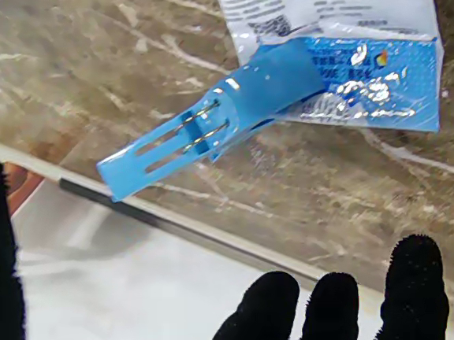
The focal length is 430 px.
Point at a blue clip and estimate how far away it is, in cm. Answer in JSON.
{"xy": [279, 78], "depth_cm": 21.1}
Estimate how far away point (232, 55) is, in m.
0.27
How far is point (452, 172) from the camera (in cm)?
26.0
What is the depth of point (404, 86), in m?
0.19
